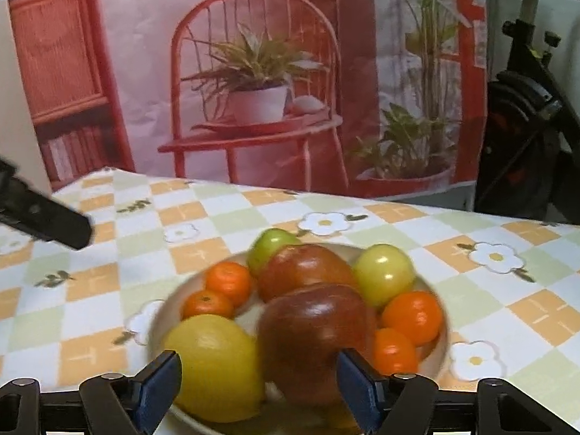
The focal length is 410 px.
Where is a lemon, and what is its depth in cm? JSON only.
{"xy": [222, 373], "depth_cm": 19.4}
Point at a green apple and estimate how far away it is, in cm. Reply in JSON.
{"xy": [385, 272], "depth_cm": 26.0}
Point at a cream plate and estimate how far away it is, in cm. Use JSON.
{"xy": [285, 429], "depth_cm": 20.8}
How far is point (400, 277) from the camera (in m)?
0.258
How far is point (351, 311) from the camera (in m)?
0.181
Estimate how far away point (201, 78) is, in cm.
83.9
